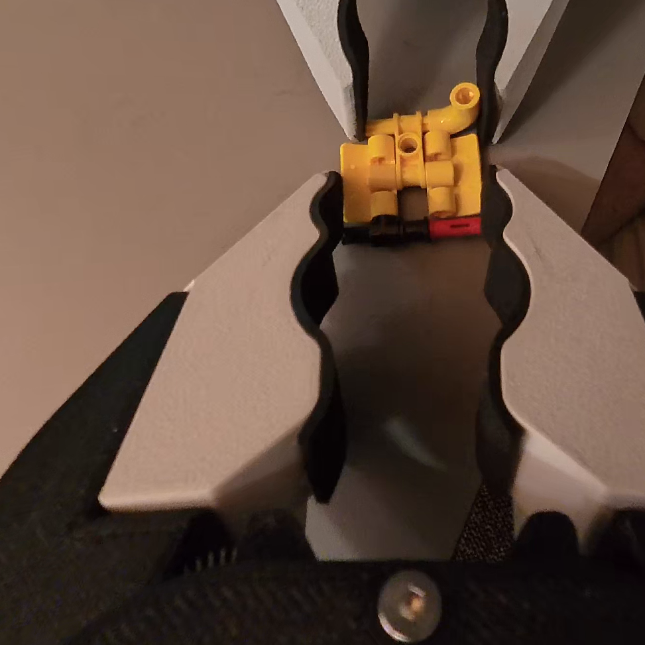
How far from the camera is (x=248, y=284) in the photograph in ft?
0.329

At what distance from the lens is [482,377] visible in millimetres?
138

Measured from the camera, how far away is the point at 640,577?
0.057 metres

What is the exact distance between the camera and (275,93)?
0.158 metres

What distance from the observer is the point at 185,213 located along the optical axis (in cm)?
15.8

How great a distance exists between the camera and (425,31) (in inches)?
6.01

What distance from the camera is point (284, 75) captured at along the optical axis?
15.9 centimetres

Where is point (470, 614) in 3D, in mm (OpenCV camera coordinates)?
(15, 26, 53)

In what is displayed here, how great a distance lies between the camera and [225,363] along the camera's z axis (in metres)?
0.087

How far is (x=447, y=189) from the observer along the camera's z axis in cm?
13.8
